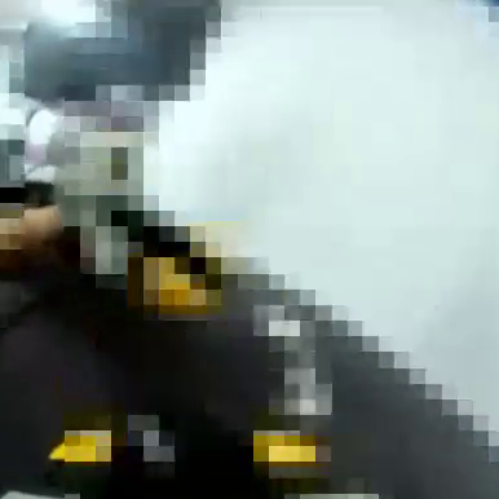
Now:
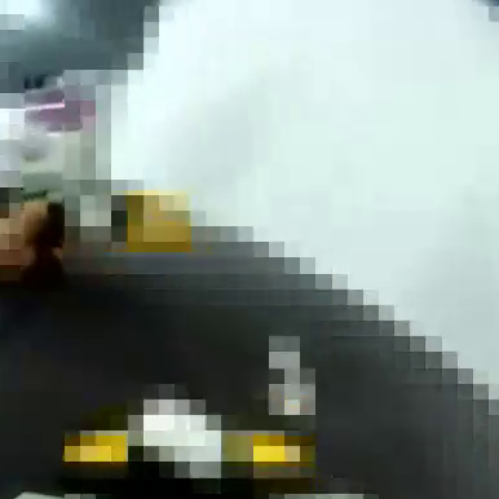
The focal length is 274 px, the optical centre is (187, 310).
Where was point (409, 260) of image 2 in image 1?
[412, 299]
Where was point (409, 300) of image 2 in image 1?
[410, 337]
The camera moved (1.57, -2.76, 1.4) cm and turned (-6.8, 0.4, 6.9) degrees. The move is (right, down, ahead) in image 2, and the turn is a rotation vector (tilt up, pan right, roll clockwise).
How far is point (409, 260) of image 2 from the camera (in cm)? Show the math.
Same point in image 1: (412, 299)
Lens distortion: too large to triangulate
Depth ≈ 38.3 cm
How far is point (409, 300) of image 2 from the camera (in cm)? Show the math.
Same point in image 1: (410, 337)
Lens distortion: too large to triangulate
Depth ≈ 39.2 cm
